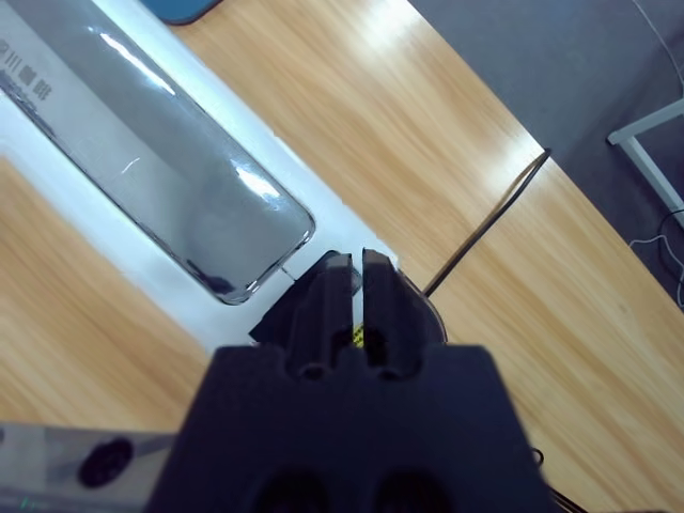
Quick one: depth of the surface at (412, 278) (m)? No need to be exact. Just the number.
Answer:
0.37
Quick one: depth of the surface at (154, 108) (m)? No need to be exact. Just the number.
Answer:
0.12
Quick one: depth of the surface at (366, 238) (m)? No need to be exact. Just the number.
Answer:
0.14
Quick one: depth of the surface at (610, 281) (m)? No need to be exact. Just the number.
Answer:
0.42
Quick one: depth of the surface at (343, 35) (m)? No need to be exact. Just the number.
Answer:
0.38
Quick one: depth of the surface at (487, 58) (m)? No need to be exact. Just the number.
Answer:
1.31
